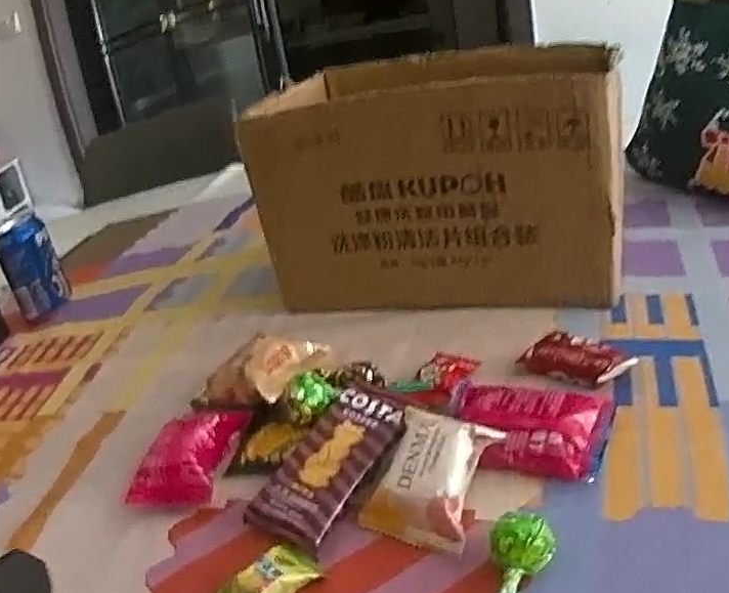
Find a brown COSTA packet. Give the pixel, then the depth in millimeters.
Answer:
(326, 467), 281 millimeters

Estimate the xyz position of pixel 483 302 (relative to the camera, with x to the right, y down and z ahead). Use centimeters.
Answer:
(7.6, 0.4, 40.1)

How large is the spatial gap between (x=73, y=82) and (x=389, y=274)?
2035 millimetres

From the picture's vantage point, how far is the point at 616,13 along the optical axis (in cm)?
134.0

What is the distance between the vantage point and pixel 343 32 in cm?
357.5

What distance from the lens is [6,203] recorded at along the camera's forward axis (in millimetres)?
2102

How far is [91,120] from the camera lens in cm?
206.0

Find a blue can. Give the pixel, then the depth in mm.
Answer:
(32, 267), 611 mm

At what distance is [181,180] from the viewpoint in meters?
1.133

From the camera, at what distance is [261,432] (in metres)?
0.332

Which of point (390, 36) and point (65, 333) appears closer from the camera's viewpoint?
point (65, 333)

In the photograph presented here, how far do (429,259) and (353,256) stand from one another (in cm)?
5.1

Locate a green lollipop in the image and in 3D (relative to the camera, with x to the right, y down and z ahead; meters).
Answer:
(522, 545), at (0.056, 0.090, 0.211)

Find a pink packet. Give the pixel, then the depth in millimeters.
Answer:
[187,456], 304 millimeters

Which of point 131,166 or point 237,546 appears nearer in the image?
point 237,546

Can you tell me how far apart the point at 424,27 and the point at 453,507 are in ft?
11.581

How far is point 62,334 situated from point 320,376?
1.185ft

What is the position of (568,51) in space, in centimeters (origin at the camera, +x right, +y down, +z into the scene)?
(13.8, -18.9, 43.1)

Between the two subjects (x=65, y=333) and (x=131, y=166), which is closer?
(x=65, y=333)

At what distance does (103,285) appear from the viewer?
665mm

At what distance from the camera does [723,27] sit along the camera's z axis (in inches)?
16.99

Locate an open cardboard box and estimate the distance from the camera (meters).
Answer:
(447, 184), 0.366 meters

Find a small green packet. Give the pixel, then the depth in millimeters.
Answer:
(265, 584), 232 millimeters
